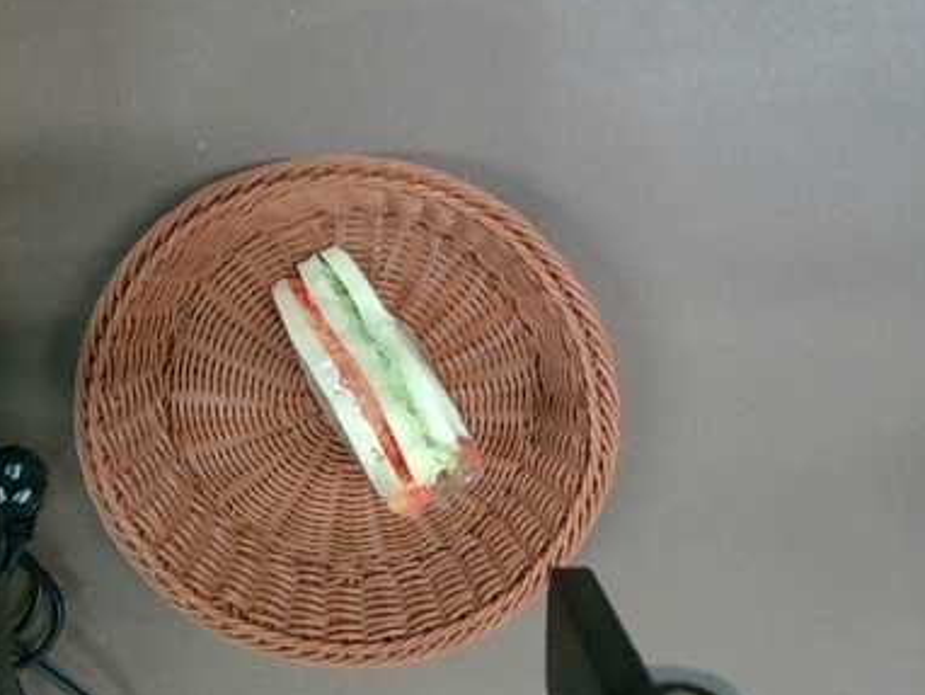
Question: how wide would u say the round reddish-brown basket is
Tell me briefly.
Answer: Probably around 29 centimetres.

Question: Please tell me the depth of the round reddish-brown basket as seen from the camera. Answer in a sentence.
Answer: I'd say 55 centimetres.

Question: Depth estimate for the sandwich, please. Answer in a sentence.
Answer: I'd say 46 centimetres.

